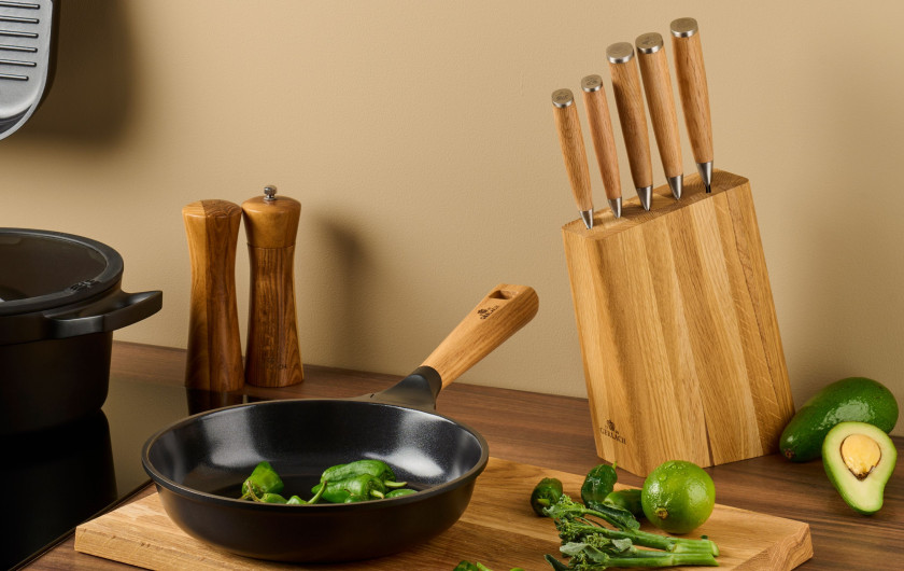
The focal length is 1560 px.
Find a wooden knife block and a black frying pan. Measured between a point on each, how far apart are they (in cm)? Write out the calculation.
Wooden knife block: pixel (678, 330), depth ≈ 127.7 cm
Black frying pan: pixel (333, 440), depth ≈ 129.7 cm
Gap in the image plane ≈ 29.8 cm
Depth gap = 129.7 − 127.7 = 2.0 cm
Total distance = √(gap in the image plane² + depth gap²) = √(29.8² + 2.0²) = 29.9 cm
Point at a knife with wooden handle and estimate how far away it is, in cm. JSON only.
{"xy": [694, 94], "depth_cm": 125.7}
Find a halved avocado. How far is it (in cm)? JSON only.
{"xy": [859, 463], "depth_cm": 122.8}
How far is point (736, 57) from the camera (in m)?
1.362
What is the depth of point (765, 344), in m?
1.304
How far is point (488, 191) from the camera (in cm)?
148.4
